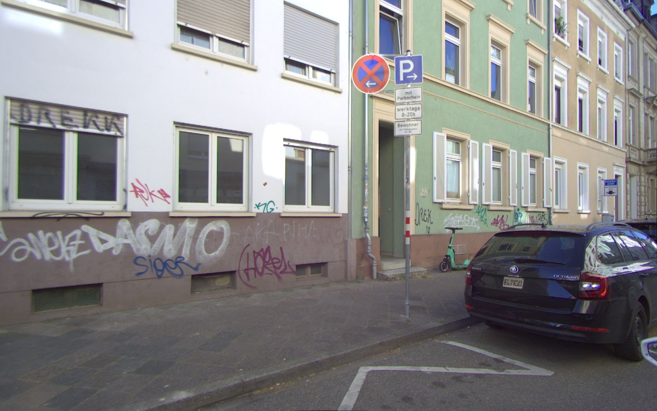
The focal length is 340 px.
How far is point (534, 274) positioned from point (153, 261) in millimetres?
5270

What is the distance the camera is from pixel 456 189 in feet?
33.8

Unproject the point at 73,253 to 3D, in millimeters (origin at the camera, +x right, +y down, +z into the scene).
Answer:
(-3586, 611, 4695)

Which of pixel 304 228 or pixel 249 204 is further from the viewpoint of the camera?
pixel 304 228

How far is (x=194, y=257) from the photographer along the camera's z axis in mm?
5631

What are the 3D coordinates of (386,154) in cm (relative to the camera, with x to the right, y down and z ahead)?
(158, -144, 953)

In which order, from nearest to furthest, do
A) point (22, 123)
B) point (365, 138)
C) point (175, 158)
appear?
1. point (22, 123)
2. point (175, 158)
3. point (365, 138)

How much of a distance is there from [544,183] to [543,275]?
37.5 ft

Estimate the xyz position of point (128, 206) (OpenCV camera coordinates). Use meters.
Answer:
(-3.07, -0.03, 5.12)

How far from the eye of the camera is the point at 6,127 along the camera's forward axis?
443cm

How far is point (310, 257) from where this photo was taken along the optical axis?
6.96 m

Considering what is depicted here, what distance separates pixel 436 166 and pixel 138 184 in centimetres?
724

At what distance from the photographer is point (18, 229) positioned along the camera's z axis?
4382 mm

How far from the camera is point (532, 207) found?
12.6 m

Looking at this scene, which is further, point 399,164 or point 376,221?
point 376,221

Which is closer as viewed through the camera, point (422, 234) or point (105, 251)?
point (105, 251)

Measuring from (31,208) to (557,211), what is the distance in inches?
652

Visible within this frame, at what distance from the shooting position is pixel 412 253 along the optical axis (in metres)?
8.73

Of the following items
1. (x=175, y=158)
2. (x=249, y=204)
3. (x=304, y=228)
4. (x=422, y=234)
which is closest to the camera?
(x=175, y=158)

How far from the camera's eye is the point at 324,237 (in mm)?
7181

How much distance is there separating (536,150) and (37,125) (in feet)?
48.0

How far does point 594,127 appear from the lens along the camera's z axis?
1675 cm

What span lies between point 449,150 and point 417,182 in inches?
83.3
